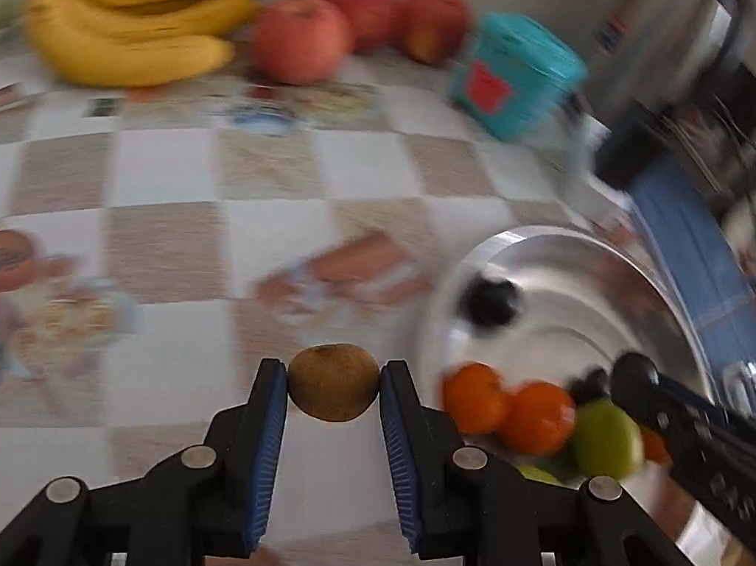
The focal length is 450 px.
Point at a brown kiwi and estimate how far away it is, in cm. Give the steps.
Position in the image: (333, 391)
Endpoints: (333, 344), (333, 422)
Apparent size = 422 - 344 = 78 px
Real size ≈ 2.2 cm
Distance = focal length * real size / apparent size = 450 * 2.2 / 78 = 12.7 cm
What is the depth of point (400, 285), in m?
0.255
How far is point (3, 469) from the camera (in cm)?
15.3
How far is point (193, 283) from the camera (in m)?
0.227
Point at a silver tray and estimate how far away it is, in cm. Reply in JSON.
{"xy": [556, 250], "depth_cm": 27.1}
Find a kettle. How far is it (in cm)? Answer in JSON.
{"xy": [681, 29], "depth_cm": 31.1}
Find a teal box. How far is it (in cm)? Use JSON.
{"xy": [519, 85], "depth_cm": 31.1}
